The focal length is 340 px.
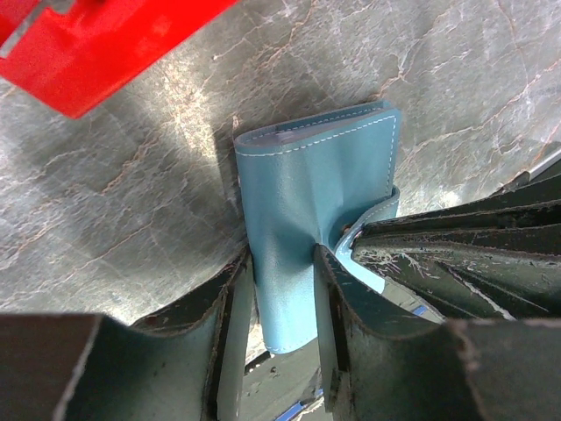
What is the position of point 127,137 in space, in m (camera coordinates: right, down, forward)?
(-0.049, -0.023, 0.106)

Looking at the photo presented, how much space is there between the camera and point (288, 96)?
0.131m

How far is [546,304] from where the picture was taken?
0.116 meters

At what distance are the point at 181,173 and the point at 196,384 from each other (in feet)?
0.254

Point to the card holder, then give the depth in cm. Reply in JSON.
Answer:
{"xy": [316, 167], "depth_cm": 12.7}

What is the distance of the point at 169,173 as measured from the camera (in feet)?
0.387

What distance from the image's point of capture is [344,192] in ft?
0.466

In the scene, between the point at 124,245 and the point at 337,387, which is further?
the point at 124,245

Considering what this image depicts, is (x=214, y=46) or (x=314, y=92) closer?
(x=214, y=46)

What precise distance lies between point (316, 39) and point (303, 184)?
55 mm

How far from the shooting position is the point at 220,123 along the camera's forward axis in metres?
0.121

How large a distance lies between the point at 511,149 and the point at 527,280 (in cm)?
17.1

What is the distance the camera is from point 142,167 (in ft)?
0.368

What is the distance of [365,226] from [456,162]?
0.101m

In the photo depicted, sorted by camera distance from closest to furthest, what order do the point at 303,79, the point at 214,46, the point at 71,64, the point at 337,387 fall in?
the point at 71,64 < the point at 337,387 < the point at 214,46 < the point at 303,79

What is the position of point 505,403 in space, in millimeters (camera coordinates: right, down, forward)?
(19, 16, 29)

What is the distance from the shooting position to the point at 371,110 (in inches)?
5.94

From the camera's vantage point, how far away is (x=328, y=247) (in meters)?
0.150
